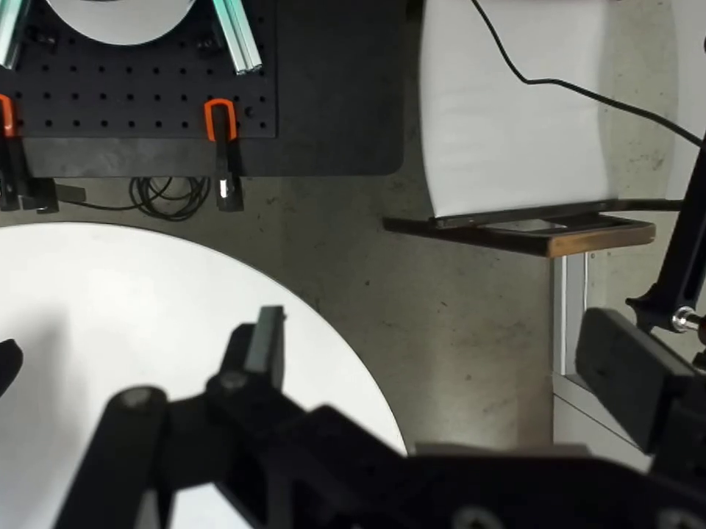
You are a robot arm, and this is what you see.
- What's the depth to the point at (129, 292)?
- 65.4 centimetres
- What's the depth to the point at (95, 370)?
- 65.9 centimetres
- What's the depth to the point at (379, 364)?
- 141.2 centimetres
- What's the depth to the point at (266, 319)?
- 14.4 centimetres
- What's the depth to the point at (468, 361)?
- 145.4 centimetres
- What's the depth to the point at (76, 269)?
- 64.2 centimetres
